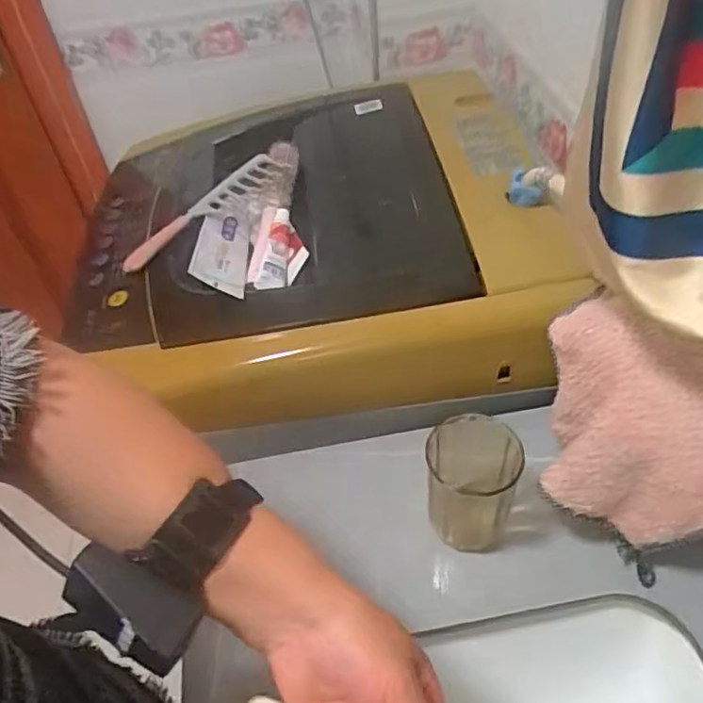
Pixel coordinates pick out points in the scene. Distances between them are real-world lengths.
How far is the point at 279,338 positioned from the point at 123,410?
0.25 m

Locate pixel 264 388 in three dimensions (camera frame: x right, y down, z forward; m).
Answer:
(-0.086, 0.037, 0.601)

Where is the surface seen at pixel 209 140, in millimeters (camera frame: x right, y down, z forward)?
(-194, -289, 835)

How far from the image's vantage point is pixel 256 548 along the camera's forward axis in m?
0.33

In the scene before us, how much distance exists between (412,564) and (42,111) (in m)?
0.99

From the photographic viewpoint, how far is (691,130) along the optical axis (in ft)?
1.00

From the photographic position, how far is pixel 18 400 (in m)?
0.31

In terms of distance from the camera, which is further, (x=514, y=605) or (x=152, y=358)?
(x=152, y=358)

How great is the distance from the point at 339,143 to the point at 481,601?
0.62 meters

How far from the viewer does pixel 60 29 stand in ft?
3.23

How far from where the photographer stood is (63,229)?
3.798ft

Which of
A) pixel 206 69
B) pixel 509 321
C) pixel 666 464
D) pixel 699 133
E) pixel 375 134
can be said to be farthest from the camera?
pixel 206 69

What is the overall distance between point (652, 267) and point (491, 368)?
266mm

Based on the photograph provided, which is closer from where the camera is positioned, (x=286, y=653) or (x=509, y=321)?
(x=286, y=653)

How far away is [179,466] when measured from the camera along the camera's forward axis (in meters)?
0.34

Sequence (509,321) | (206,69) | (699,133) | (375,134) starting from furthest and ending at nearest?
(206,69)
(375,134)
(509,321)
(699,133)

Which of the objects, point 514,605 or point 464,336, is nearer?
point 514,605

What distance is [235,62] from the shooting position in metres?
1.03

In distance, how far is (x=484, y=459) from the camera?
0.55 metres

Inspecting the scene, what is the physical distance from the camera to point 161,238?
661 mm

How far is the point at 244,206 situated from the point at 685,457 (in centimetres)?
52.0

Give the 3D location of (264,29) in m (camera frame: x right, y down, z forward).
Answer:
(-0.142, -0.525, 0.993)

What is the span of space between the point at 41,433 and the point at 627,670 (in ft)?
1.57
